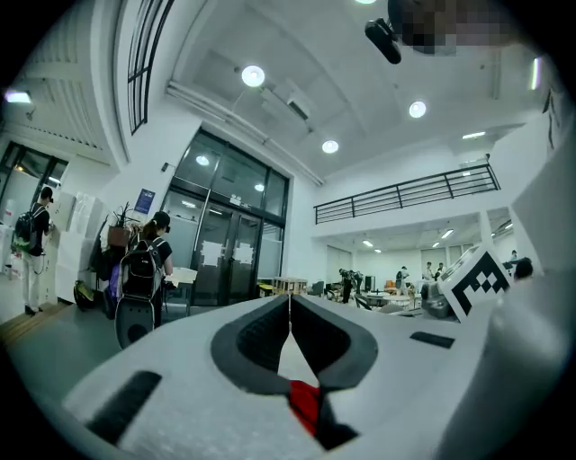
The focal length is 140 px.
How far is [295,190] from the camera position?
4.84 meters

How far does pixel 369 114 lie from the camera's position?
2.96 meters

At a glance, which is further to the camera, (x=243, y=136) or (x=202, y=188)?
(x=243, y=136)

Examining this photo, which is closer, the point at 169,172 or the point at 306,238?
the point at 169,172

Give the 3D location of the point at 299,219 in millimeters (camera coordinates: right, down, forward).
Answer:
(398, -358, 4741)

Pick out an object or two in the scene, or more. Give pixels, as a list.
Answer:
- red backpack [306,402]

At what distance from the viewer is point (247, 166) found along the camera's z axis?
3.99 meters

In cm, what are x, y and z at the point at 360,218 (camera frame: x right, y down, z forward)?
(231.6, -35.5, 404.3)

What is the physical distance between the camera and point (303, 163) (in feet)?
16.93

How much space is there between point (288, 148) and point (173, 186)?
154.35 inches

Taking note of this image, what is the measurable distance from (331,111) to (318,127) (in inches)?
25.58

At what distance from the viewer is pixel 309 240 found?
196.04 inches

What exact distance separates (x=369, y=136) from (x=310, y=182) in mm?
2877

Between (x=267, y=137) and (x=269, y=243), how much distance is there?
10.606ft

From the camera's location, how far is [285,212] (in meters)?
4.80

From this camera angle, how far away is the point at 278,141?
14.086 ft

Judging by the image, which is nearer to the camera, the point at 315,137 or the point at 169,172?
the point at 169,172

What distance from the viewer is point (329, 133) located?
3.83m
